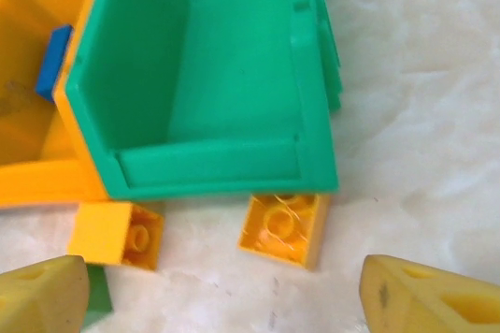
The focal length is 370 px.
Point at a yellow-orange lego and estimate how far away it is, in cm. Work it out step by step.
Position in the image: (283, 228)
Edges: (246, 216), (322, 233)
Span in the image = sqrt((322 - 246)^2 + (233 - 216)^2) = 78 px
Real span ≈ 3.5 cm
Depth = focal length * real span / span in the image = 370 * 3.5 / 78 = 16.6 cm
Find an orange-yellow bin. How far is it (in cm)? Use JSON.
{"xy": [13, 147], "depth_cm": 27.1}
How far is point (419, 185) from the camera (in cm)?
16.7
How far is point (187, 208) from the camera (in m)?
0.216
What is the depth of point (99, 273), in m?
0.217
